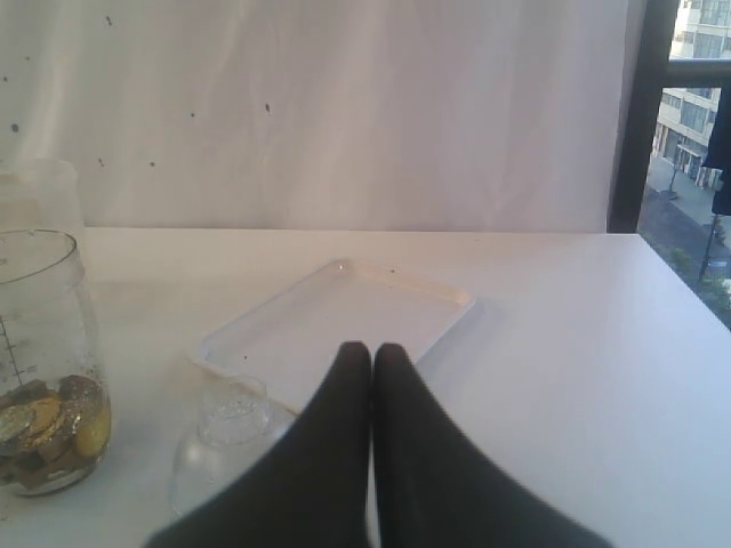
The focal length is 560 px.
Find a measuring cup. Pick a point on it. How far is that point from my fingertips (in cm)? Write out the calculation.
Where the fingertips would meet: at (371, 407), depth ≈ 12.0 cm
Measuring cup: at (54, 394), depth ≈ 34.0 cm
Forward = object depth − fingertip depth = 34.0 − 12.0 = 22.0 cm
Right of the fingertips ≈ -18.7 cm
Down from the fingertips ≈ 5.3 cm
Distance = √(forward² + right² + down²) = √(22.0² + (-18.7)² + 5.3²) = 29.4 cm
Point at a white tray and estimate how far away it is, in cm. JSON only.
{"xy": [286, 341], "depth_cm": 51.2}
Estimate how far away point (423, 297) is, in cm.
58.2
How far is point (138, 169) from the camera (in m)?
0.754
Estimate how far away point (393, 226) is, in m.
0.757
